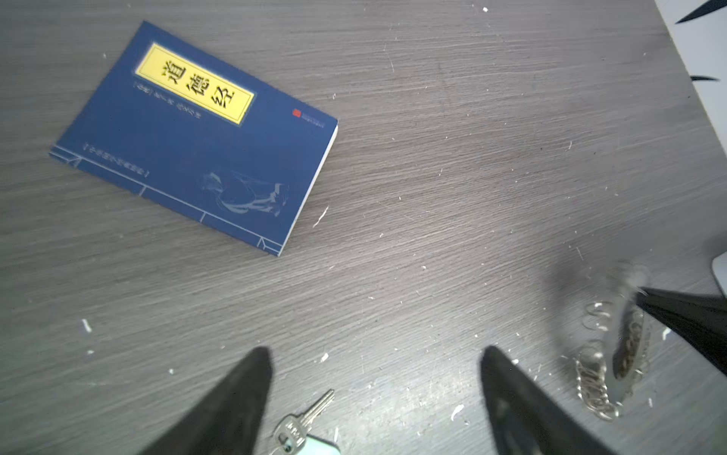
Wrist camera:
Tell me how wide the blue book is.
The blue book measures 12.9 centimeters across.
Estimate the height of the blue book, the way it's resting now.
The blue book stands 2.1 centimeters high.
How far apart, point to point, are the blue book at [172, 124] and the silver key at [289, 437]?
Taking depth into account, the blue book at [172, 124] and the silver key at [289, 437] are 26.0 centimeters apart.
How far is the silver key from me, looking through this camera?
In camera coordinates, the silver key has a depth of 20.3 centimeters.
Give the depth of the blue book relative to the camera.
The blue book is at a depth of 21.6 centimeters.
